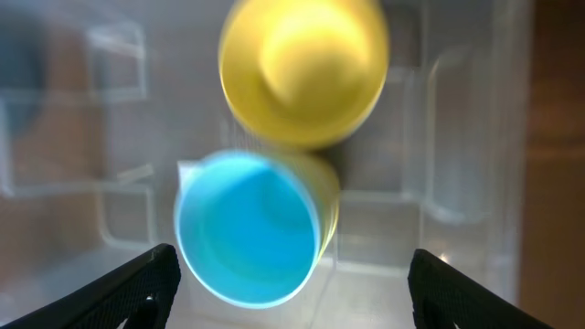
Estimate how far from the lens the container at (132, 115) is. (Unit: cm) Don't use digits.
Thirty-three centimetres
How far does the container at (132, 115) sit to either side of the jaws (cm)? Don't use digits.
Left by eighteen centimetres
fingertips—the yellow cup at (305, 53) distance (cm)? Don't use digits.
Twenty centimetres
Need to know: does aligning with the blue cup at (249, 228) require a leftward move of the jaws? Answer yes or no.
Yes
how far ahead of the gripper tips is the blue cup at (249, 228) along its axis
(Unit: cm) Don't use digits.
Nine centimetres
